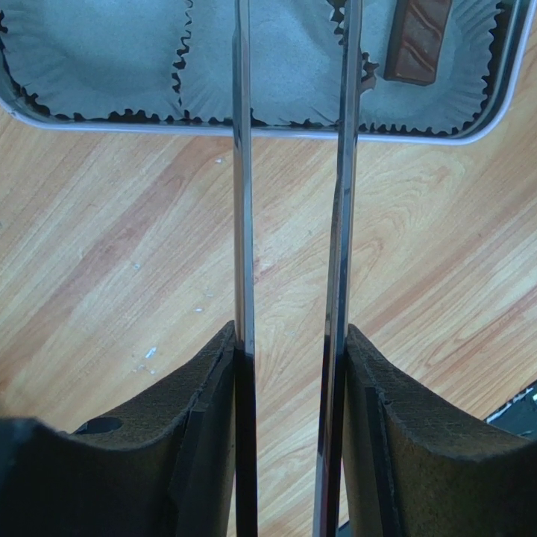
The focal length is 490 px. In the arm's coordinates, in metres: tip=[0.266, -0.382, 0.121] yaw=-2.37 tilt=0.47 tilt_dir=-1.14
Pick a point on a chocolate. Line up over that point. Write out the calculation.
Chocolate: at (418, 32)
Where the gripper would land: (258, 222)
Offset right in the picture ≈ 0.065 m
Offset up in the picture ≈ 0.086 m
Picture right, in the arm's axes = (cos(yaw), sin(yaw)) = (cos(-2.37), sin(-2.37)) = (-0.717, -0.697)
Picture up, in the arm's axes = (-sin(yaw), cos(yaw)) = (0.697, -0.717)
Move = offset right × picture right + offset up × picture up = 0.065 × (-0.717, -0.697) + 0.086 × (0.697, -0.717) = (0.013, -0.107) m
Target = tip + move = (0.266, -0.382) + (0.013, -0.107) = (0.279, -0.489) m
Length of the move = √(0.013² + (-0.107)²) = 0.108 m
Lined up already (within 0.02 m)? 0.108 ≥ 0.02, so no
